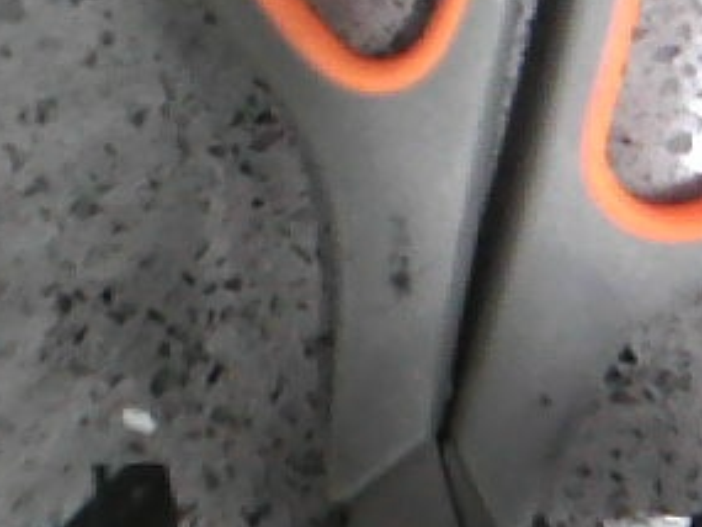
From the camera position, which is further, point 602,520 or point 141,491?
point 602,520

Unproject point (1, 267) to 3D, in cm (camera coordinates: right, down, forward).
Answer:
(-4.0, 0.0, 14.3)

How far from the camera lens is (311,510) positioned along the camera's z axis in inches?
5.77

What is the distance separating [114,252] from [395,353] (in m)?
0.035

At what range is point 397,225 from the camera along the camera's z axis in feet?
0.424

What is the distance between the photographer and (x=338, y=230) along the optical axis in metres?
0.131

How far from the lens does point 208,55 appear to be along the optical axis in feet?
0.449

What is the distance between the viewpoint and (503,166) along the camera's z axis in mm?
128

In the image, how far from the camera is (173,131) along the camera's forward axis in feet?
0.455

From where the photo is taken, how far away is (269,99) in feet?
0.449

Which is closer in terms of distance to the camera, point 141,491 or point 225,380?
point 141,491

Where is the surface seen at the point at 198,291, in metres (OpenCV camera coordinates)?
(-0.018, 0.003, 0.142)

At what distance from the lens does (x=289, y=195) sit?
13.9cm

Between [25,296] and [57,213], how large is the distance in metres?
0.011

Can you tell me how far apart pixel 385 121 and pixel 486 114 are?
0.011 metres

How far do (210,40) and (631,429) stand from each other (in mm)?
66

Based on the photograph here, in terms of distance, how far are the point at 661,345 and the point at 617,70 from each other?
0.112 feet

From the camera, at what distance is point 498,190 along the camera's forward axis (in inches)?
5.05

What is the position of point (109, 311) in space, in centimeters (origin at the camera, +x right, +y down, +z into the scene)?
(-2.8, 0.5, 14.3)

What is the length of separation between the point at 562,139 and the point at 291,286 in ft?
0.121

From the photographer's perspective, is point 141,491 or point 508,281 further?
point 508,281
